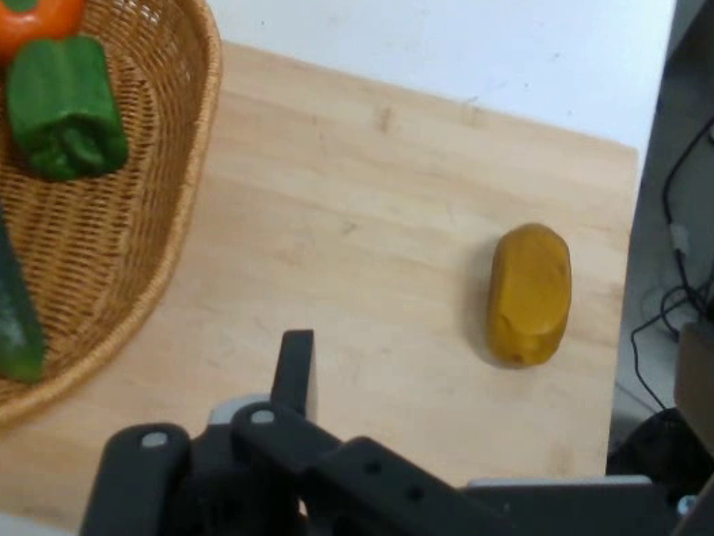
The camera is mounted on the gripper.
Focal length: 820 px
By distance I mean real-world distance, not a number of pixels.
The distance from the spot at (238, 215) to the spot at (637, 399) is 802 millimeters.
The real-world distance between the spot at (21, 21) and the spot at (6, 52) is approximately 23 millimeters.
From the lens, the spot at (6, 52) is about 536 millimeters away.
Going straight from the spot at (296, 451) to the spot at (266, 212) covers 438 millimeters.
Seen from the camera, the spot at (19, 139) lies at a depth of 496 millimeters.
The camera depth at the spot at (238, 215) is 554 millimeters.
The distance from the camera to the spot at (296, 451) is 127 millimeters.
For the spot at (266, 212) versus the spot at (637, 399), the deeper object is the spot at (637, 399).
